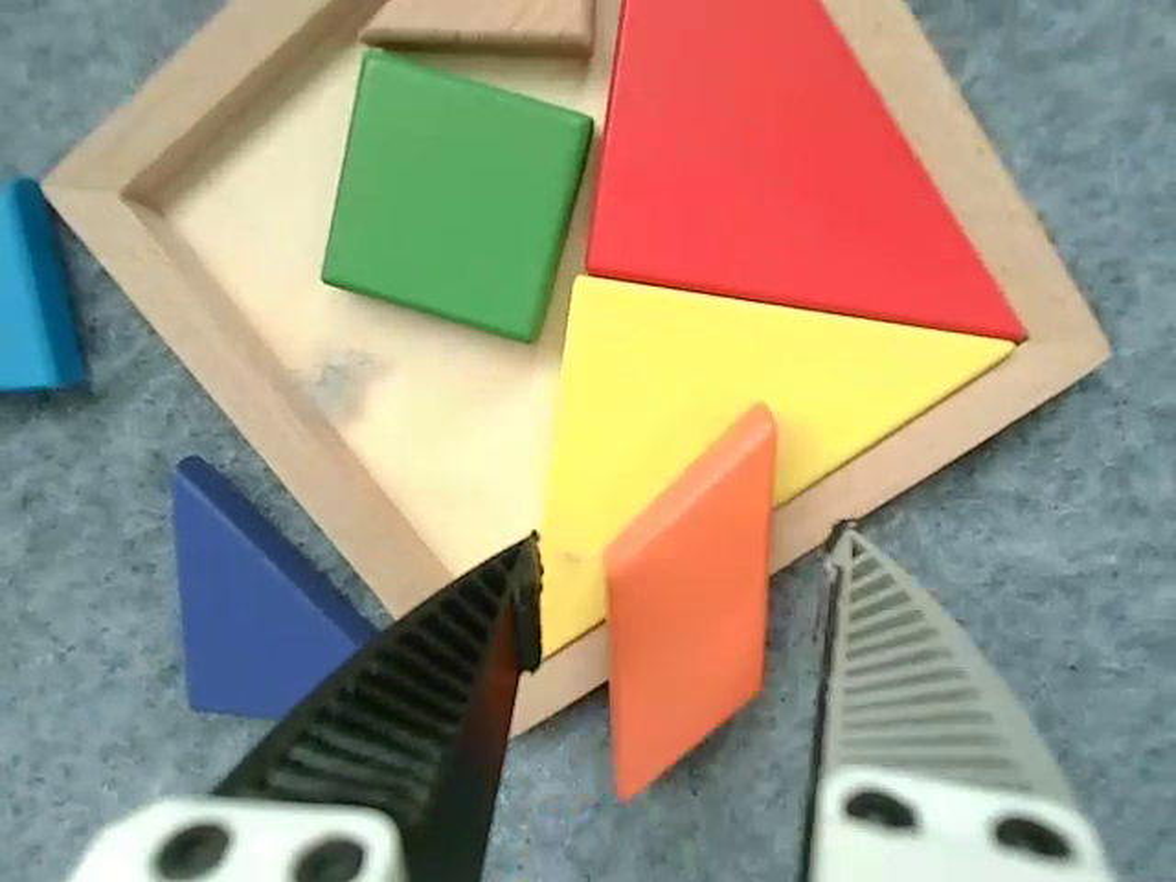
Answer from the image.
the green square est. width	35 millimetres
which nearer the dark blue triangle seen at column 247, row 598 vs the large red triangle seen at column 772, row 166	the large red triangle
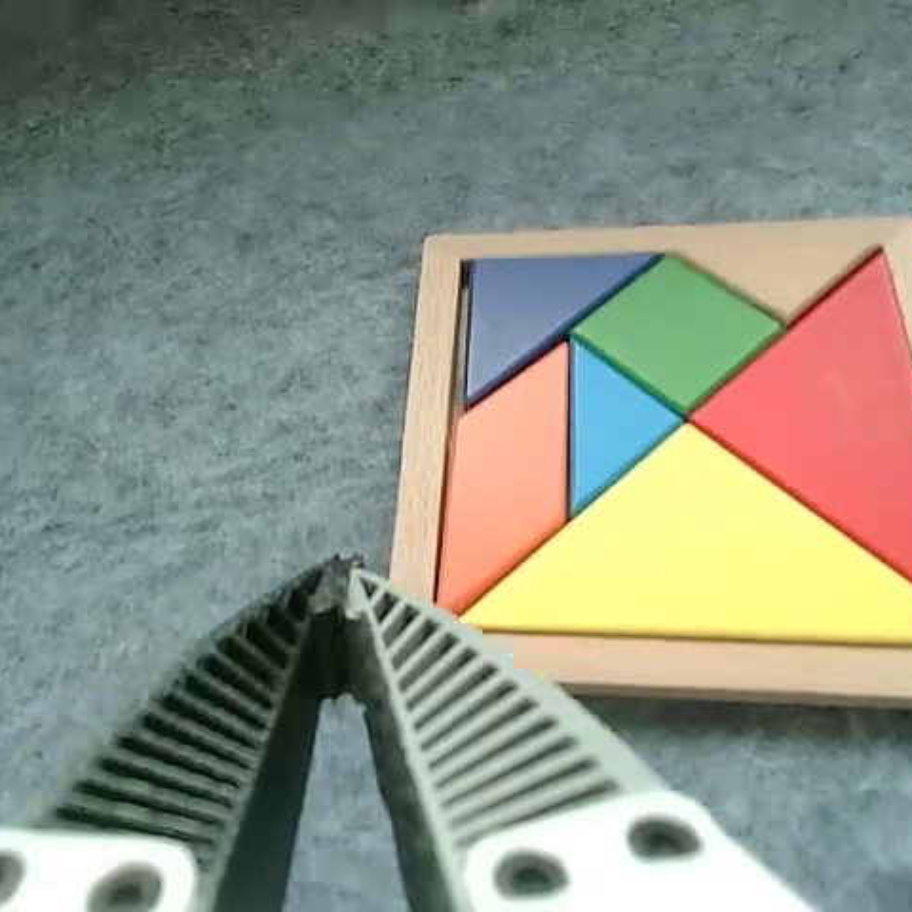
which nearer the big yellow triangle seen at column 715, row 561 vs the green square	the big yellow triangle
